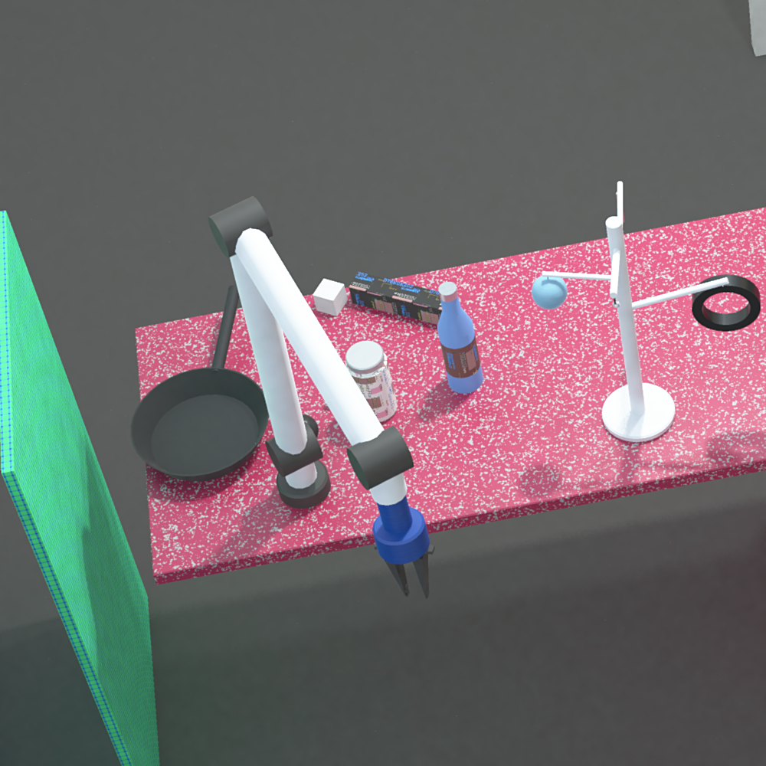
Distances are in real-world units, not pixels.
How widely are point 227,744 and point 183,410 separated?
0.80m

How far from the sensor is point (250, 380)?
4670 mm

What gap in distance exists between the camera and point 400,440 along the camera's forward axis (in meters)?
3.83

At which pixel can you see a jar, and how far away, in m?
(372,377), 4.531 m

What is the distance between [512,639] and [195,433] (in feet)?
2.96

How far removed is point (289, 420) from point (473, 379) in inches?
15.56

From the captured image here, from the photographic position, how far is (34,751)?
5241mm

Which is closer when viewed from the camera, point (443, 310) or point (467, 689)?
point (443, 310)

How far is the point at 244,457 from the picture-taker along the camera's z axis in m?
4.57

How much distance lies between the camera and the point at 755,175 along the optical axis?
594.5 cm

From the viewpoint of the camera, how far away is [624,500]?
5417 millimetres

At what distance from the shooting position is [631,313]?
434.7 cm

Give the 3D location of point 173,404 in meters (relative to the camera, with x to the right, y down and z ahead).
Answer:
(-0.361, 0.036, 4.712)

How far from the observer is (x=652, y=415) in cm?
452.2

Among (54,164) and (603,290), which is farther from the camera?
(54,164)

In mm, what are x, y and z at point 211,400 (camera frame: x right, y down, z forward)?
(-296, 30, 4710)

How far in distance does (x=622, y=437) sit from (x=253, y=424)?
0.63 metres

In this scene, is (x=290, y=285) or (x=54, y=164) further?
(x=54, y=164)
